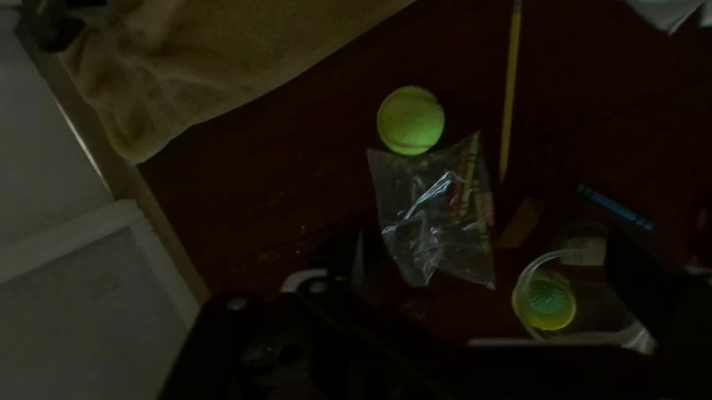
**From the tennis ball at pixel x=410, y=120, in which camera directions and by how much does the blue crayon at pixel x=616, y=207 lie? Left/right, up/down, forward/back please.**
187 mm right, 78 mm down, 11 mm forward

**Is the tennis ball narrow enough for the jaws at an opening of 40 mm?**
no

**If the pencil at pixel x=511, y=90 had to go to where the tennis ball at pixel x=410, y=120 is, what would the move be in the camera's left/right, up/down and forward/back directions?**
93 mm left, 30 mm down, 16 mm back

